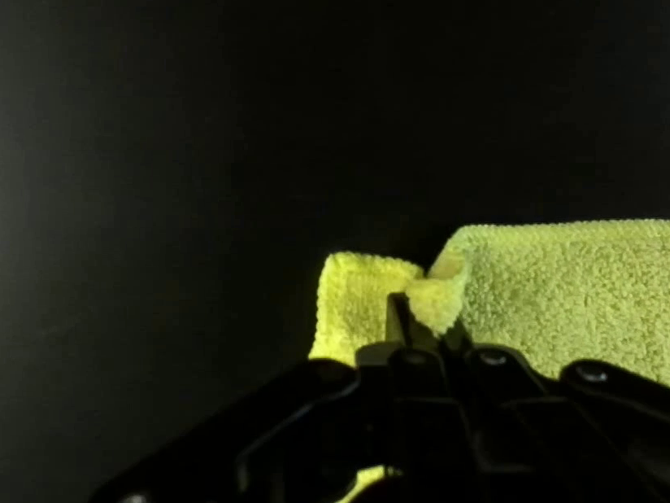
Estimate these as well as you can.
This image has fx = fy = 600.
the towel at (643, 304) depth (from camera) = 18.6 cm
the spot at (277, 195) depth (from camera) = 16.9 cm
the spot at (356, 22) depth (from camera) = 15.8 cm
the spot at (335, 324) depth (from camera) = 17.8 cm
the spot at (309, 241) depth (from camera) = 17.5 cm
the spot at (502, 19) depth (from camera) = 16.4 cm
